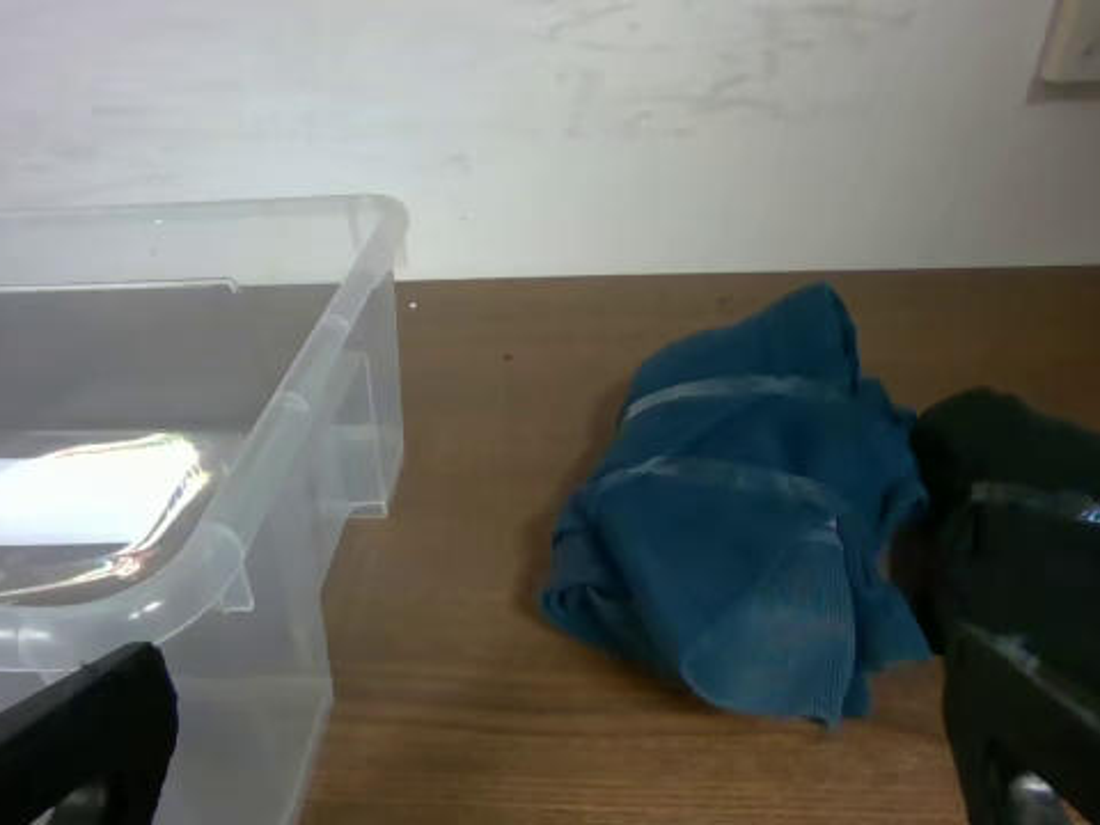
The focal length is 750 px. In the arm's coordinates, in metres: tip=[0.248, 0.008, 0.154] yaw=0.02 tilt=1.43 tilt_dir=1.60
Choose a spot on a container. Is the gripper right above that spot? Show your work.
Container: at (101, 434)
Spot straight below the gripper: below the picture
Gap right in the picture: about -0.260 m
Gap up in the picture: about 0.298 m
Picture right, in the arm's axes = (cos(yaw), sin(yaw)) = (cos(0.02), sin(0.02)) = (1.000, 0.020)
Picture up, in the arm's axes = (-sin(yaw), cos(yaw)) = (-0.020, 1.000)
Move = gap right * picture right + gap up * picture up = -0.260 * (1.000, 0.020) + 0.298 * (-0.020, 1.000) = (-0.266, 0.293) m
New position = tip + move = (0.248, 0.008) + (-0.266, 0.293) = (-0.018, 0.301) m
Length of the move = sqrt((-0.266)^2 + 0.293^2) = 0.396 m
Lined up (within 0.02 m)? 0.396 >= 0.02, so no
